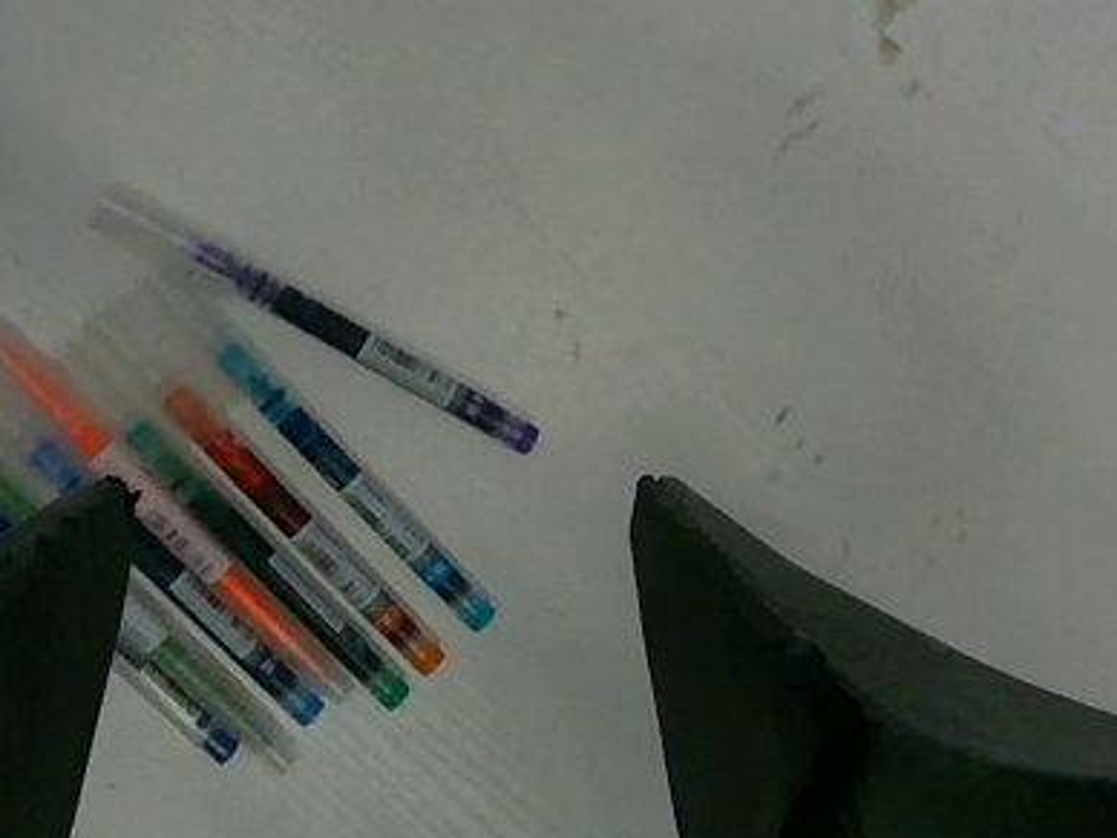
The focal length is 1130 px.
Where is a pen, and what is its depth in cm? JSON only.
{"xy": [87, 358], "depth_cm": 31.7}
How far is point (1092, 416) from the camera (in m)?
0.365
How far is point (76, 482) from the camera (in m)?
0.313
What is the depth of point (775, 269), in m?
0.347
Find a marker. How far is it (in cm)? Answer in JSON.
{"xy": [133, 217], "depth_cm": 31.8}
